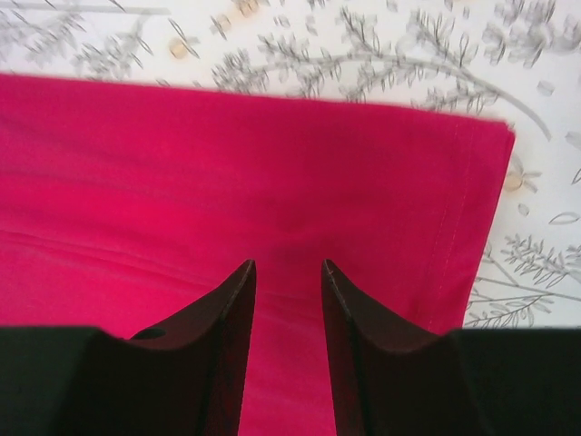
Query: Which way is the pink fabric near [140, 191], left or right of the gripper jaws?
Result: Left.
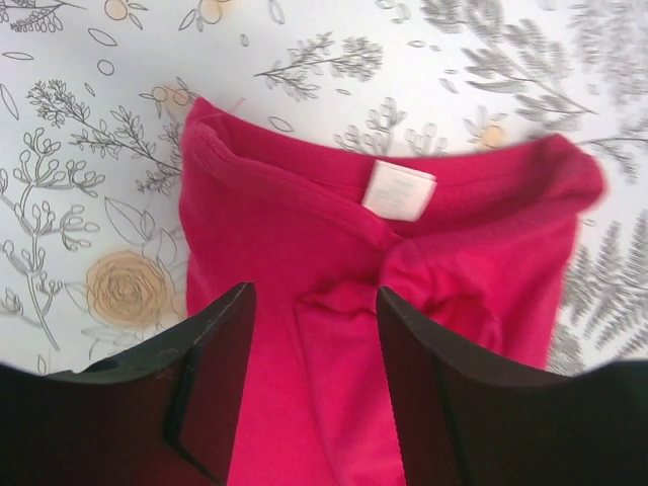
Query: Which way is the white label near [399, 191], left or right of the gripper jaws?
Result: Right.
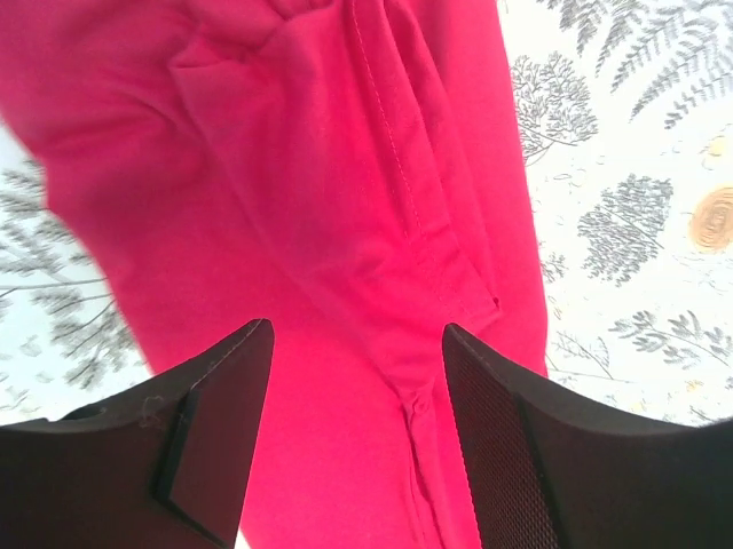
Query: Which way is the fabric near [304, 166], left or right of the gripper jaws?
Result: Left.
